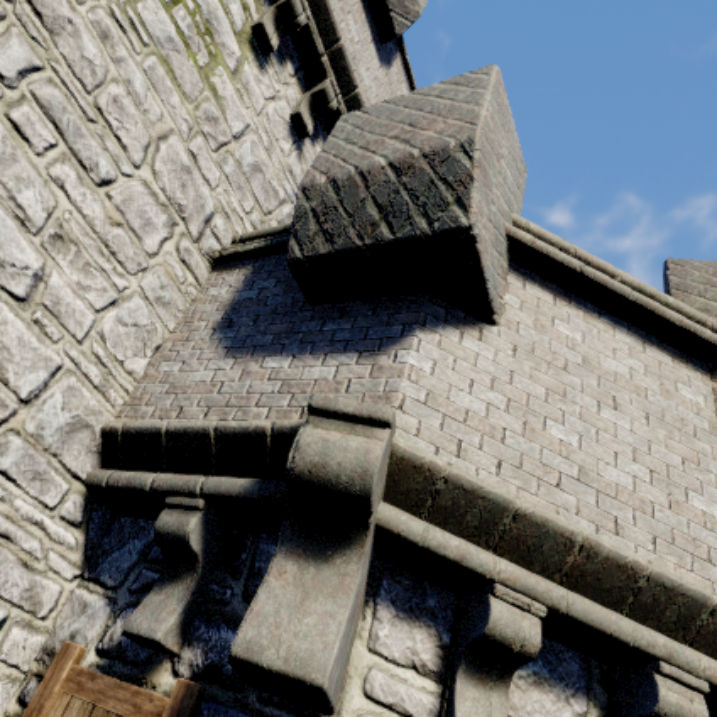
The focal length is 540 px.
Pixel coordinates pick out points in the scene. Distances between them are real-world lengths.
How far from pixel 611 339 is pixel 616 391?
1.69 ft

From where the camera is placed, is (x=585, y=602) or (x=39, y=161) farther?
(x=39, y=161)

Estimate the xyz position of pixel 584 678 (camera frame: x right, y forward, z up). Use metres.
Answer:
(1.34, 3.30, -1.94)

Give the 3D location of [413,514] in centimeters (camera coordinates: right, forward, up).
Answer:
(30, 308, -90)

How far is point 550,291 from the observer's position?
14.7 feet

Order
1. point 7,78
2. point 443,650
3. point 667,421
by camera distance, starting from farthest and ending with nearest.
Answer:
point 667,421 → point 7,78 → point 443,650

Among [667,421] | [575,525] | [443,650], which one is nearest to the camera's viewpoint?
[443,650]

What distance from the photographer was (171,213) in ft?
15.8

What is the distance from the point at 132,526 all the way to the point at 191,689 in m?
1.47

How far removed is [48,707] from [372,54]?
8766 millimetres

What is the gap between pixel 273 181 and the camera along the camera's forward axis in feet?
20.9

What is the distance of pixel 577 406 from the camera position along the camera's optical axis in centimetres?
386

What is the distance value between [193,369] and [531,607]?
2.84 meters

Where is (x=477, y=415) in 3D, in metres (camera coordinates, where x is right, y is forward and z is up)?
(0.72, 3.45, -0.36)

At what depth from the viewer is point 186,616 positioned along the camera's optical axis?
304cm

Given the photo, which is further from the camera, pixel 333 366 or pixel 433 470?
pixel 333 366

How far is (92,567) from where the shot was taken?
3.68 metres

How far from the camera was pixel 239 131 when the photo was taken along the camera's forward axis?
585cm

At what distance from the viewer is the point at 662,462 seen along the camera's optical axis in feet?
12.8

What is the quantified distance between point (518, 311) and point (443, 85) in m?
1.90

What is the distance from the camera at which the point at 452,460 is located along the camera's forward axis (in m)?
3.18

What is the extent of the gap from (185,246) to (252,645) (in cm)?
366
